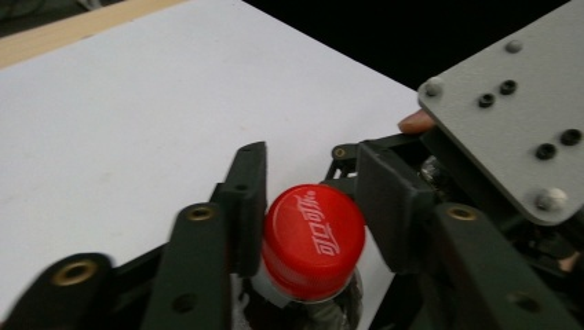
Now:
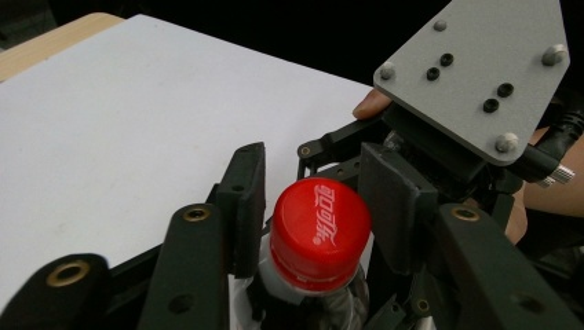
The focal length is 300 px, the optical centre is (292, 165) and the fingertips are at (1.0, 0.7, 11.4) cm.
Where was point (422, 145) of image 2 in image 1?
[458, 177]
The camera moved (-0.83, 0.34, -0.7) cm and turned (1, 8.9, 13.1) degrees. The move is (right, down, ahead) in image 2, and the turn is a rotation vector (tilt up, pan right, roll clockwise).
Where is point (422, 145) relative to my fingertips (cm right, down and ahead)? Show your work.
Match in image 1: (458, 177)
Lens distortion: small, but the parallax is too slight for a reliable depth
Depth by eye ≈ 14.0 cm
Right of the camera = (x − centre x) × depth / focal length = (422 − 292) × 14.0 / 300 = 6.1 cm
Down from the camera = (y − centre y) × depth / focal length = (145 − 165) × 14.0 / 300 = -0.9 cm
From the fingertips = (right, down, depth) − fingertips = (6.1, -0.9, 14.0) − (1.0, 0.7, 11.4) = (5.1, -1.6, 2.6) cm
Would the fingertips close on that exact spot? no
